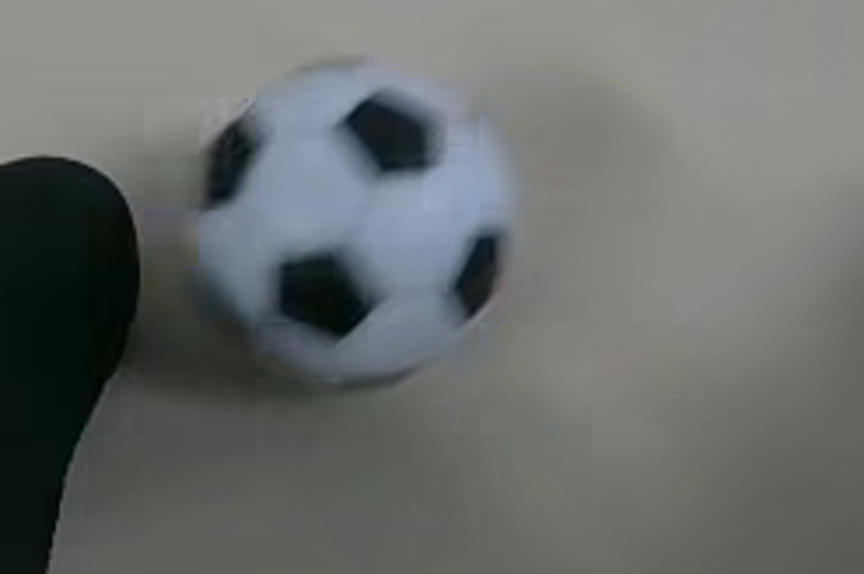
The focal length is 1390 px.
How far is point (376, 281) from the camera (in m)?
0.09
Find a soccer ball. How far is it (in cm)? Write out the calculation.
Position in the image: (351, 239)
Endpoints: (326, 383), (379, 69)
Span in pixels = √((379 - 326)² + (383 - 69)²) = 318 px
True span ≈ 2.2 cm
Depth = focal length × true span / span in pixels = 1390 × 2.2 / 318 = 9.6 cm
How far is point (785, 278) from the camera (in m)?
0.10
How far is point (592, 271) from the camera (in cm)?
10.5
